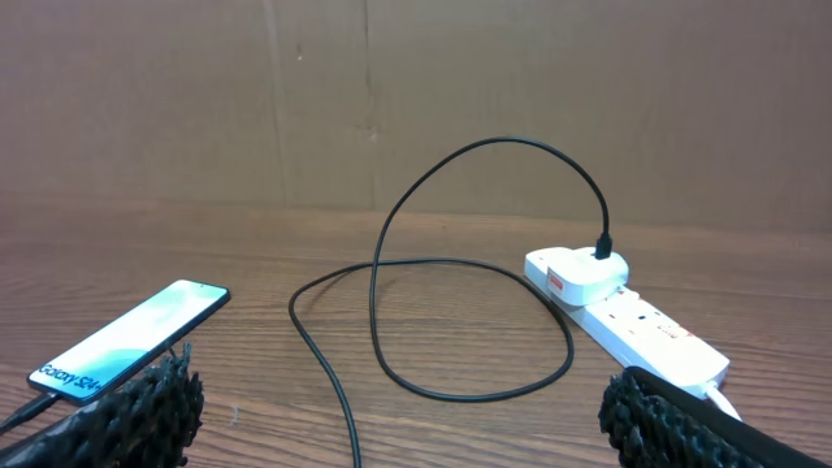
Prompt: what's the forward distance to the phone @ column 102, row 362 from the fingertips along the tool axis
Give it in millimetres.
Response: 202 millimetres.

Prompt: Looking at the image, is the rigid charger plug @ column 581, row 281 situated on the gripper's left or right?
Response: Right.

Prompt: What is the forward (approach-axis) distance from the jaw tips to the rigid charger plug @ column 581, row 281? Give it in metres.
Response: 0.247 metres.

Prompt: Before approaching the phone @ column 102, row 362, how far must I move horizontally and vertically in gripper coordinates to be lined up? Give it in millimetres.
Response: Left by 263 millimetres, down by 175 millimetres.

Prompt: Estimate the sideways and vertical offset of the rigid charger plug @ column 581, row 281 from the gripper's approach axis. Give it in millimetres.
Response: Right by 147 millimetres, down by 121 millimetres.

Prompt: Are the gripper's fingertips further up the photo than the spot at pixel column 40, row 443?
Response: Yes.

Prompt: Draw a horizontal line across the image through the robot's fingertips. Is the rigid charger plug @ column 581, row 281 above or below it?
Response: Above.

